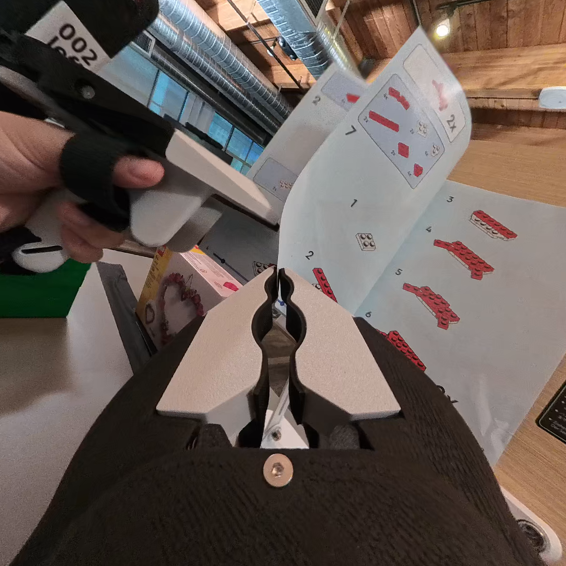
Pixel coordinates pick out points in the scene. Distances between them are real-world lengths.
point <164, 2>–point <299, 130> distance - 489.1 cm
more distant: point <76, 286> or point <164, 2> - point <164, 2>
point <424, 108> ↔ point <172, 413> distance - 20.6 cm
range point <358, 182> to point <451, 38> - 398.5 cm
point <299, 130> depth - 17.9 cm
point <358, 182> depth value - 16.0 cm
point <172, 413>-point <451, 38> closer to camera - point <172, 413>
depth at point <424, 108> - 16.3 cm
